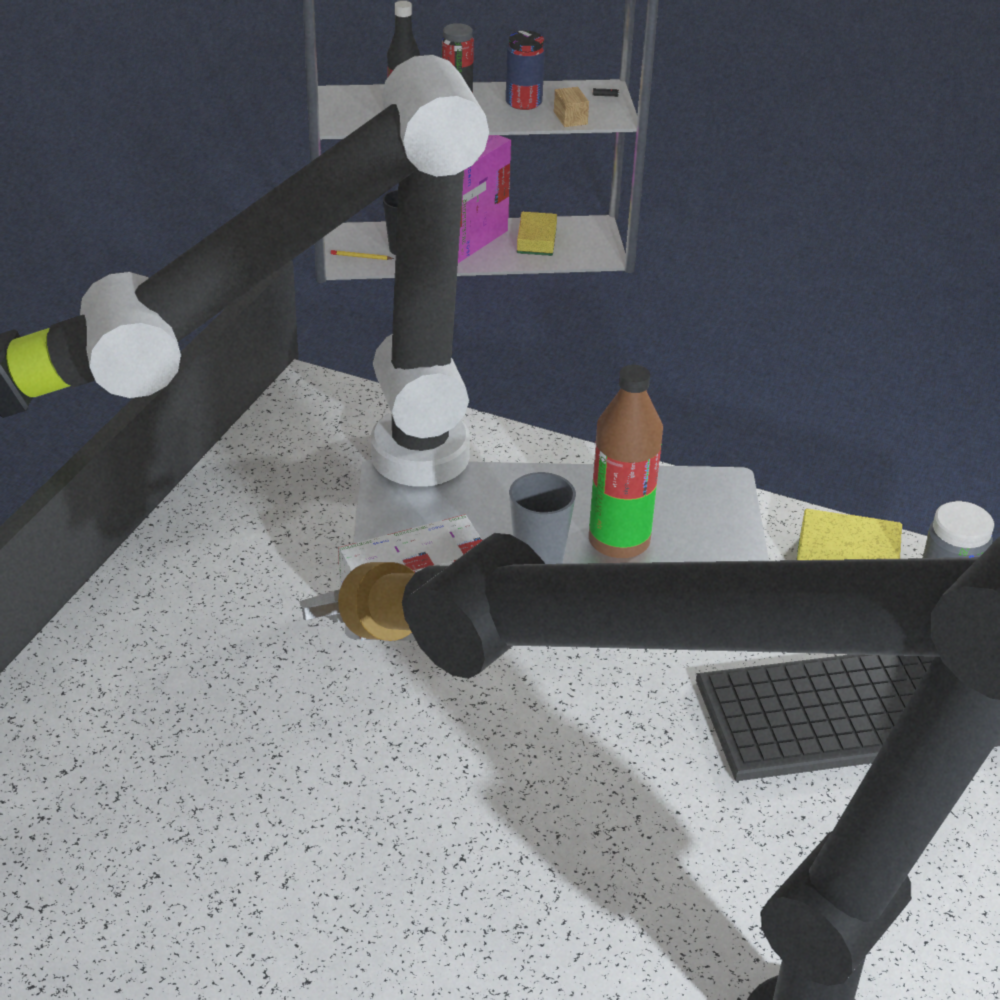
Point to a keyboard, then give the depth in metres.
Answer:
(808,711), 1.606 metres

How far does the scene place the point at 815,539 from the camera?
176.1 cm

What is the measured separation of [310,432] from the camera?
76.59 inches

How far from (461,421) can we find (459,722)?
424 mm

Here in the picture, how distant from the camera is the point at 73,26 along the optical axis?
13.849ft

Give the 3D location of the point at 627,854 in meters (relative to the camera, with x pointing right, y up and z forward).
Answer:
(0.111, -0.308, 1.491)

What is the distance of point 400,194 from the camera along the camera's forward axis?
1.694m

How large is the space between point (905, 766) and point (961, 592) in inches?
6.43

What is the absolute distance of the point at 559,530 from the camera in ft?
5.590

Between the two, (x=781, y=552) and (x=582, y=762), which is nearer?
(x=582, y=762)

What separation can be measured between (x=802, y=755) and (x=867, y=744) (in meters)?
0.062

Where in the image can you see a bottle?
(626,469)

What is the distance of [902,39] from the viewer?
4.294 meters

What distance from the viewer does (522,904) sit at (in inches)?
56.97

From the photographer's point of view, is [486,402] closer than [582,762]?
No

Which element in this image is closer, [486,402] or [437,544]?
[437,544]

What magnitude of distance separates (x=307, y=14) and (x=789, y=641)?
2.210 m

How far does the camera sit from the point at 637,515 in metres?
1.759

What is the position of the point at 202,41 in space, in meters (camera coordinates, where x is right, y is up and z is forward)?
(-0.724, 1.115, 4.175)
